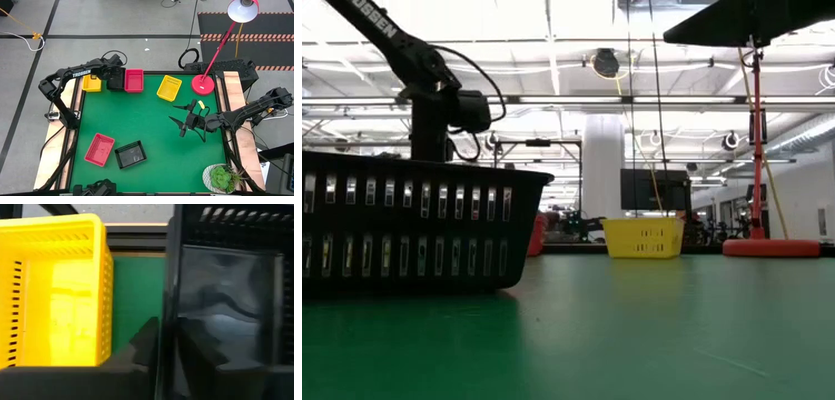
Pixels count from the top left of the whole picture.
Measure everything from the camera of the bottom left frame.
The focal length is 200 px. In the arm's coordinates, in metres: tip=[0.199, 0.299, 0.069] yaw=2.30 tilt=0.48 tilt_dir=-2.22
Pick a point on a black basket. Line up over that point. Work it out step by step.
Black basket: at (227, 309)
Spot straight below the gripper: (167, 327)
Gap right in the image ≈ 0.051 m
Gap up in the image ≈ 0.012 m
Image right, in the arm's axes = (cos(yaw), sin(yaw)) = (cos(2.30), sin(2.30)) = (-0.666, 0.746)
Image up, in the arm's axes = (-sin(yaw), cos(yaw)) = (-0.746, -0.666)
Move = gap right × image right + gap up × image up = 0.051 × (-0.666, 0.746) + 0.012 × (-0.746, -0.666) = (-0.043, 0.030) m
New position = tip + move = (0.199, 0.299) + (-0.043, 0.030) = (0.156, 0.329) m
Length of the move = √((-0.043)² + 0.030²) = 0.052 m
Lined up to begin with (within 0.02 m)? 0.052 ≥ 0.02, so no
